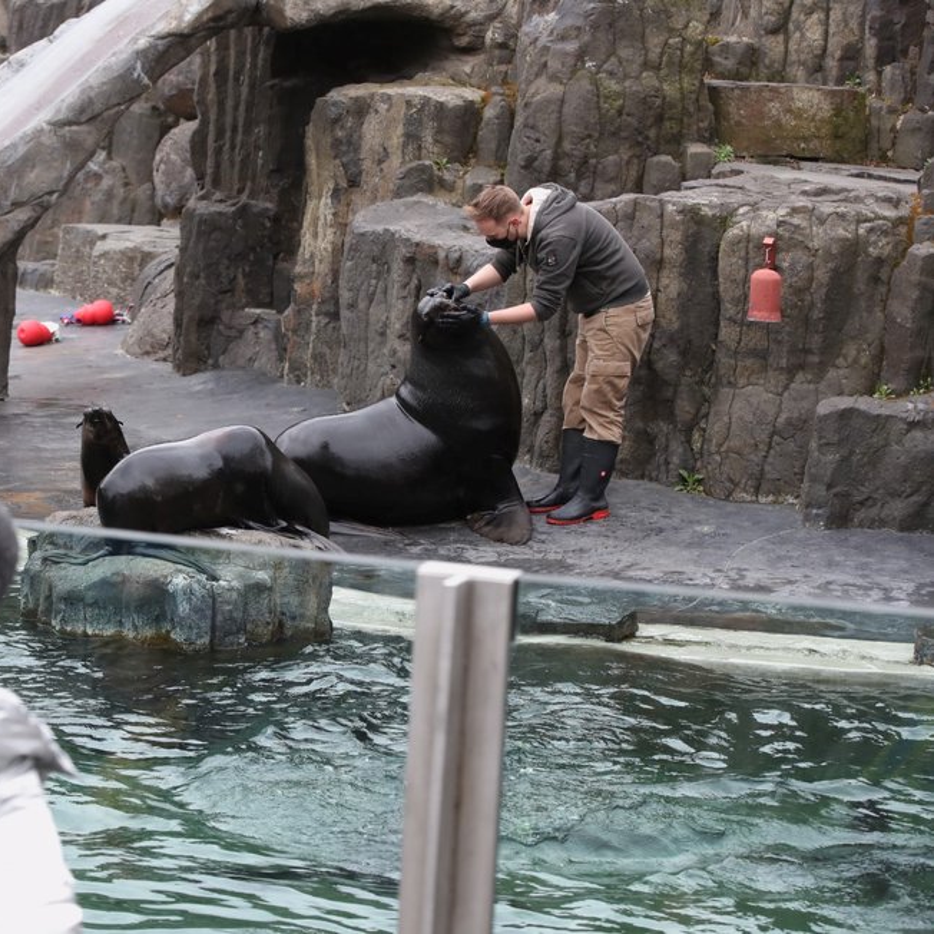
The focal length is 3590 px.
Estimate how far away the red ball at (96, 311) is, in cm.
2948.4
